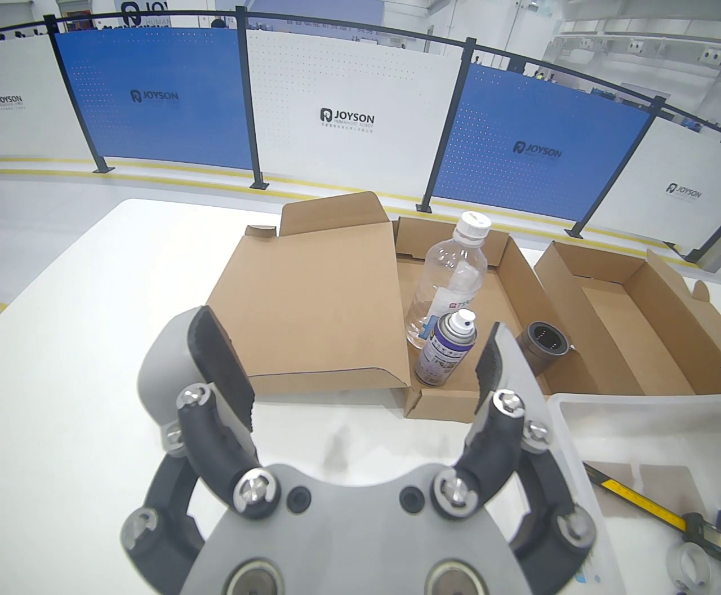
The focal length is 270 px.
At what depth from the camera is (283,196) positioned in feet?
7.255

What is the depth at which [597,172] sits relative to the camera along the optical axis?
2.024 m

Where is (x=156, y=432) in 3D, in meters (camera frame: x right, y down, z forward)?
(-0.202, 0.125, 0.263)

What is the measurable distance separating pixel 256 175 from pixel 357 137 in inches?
35.58

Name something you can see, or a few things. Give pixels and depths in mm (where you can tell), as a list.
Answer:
- clear bottle (451, 275)
- spray can (448, 349): 275 mm
- black cylinder (543, 340): 326 mm

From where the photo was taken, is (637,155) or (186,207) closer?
(186,207)

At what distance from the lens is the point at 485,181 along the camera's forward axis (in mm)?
2188

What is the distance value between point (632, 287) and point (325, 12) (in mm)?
2420

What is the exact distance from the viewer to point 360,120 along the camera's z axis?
1.945 m

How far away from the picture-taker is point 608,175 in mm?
2026

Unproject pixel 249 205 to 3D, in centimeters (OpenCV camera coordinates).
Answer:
(-82.6, -81.5, 209.2)

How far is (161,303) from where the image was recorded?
1.220 feet

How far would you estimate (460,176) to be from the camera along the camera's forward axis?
7.145 feet

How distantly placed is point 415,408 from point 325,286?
0.195 m

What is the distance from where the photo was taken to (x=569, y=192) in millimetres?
2175

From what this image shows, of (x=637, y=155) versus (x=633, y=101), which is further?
(x=637, y=155)

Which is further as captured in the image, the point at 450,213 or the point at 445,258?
the point at 450,213

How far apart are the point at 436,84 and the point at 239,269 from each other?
210.1 cm
